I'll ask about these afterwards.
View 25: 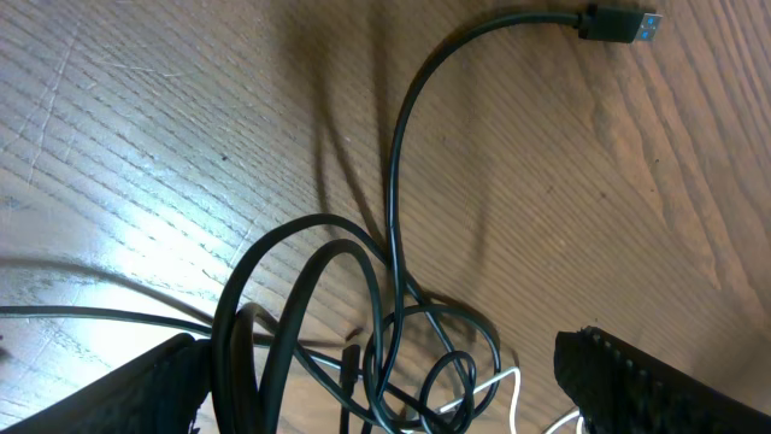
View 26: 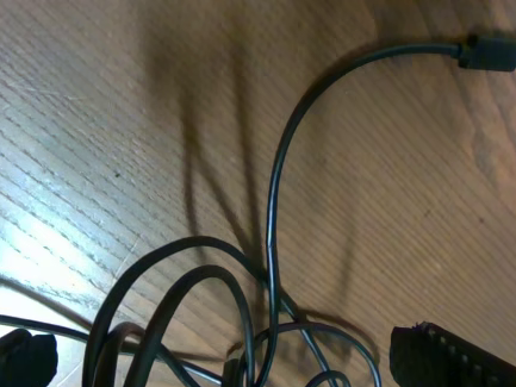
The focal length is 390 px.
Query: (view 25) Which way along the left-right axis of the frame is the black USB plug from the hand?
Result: right
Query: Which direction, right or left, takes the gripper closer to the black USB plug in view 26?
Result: right
